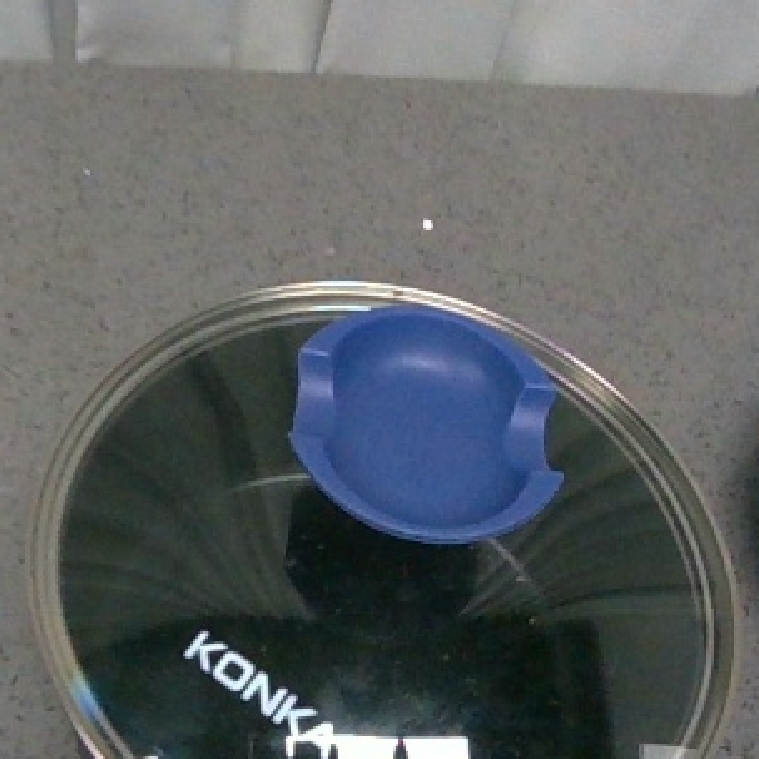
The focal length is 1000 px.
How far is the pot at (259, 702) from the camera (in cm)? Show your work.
True span ≈ 16.2 cm
Opposite edges: (37, 512), (714, 738)
Span in pixels = √((714 − 37)² + (738 − 512)²) = 714 px
Depth = focal length × true span ÷ span in pixels = 1000 × 16.2 ÷ 714 = 22.7 cm
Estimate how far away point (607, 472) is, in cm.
27.0
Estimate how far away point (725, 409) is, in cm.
41.1
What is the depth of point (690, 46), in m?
0.549
